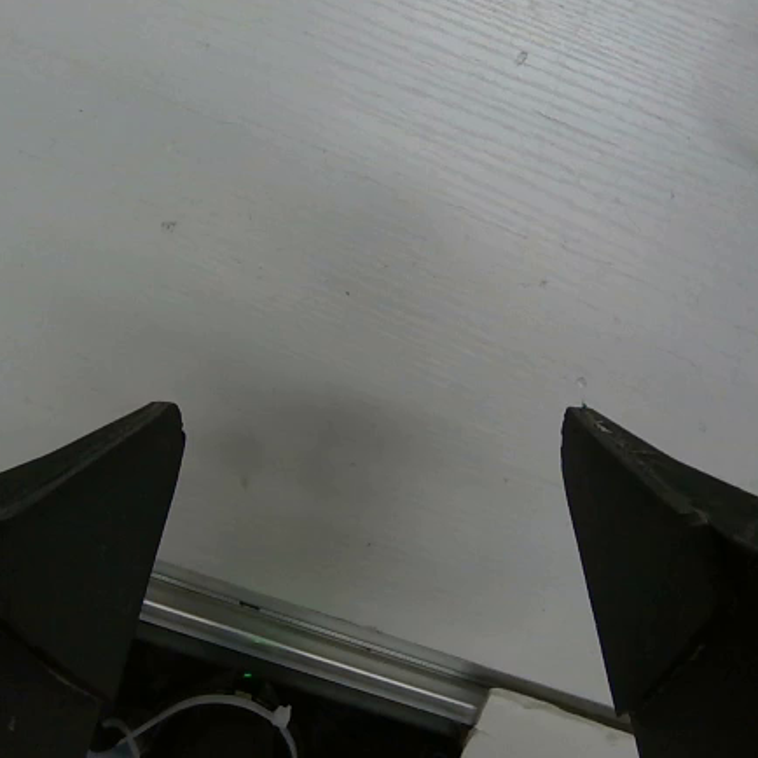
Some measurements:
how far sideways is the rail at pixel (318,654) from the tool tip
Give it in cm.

Should be 2.7 cm to the left.

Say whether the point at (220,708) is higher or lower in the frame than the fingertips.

In the frame, the point at (220,708) appears lower than the fingertips.

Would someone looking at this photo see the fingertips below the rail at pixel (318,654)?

No.

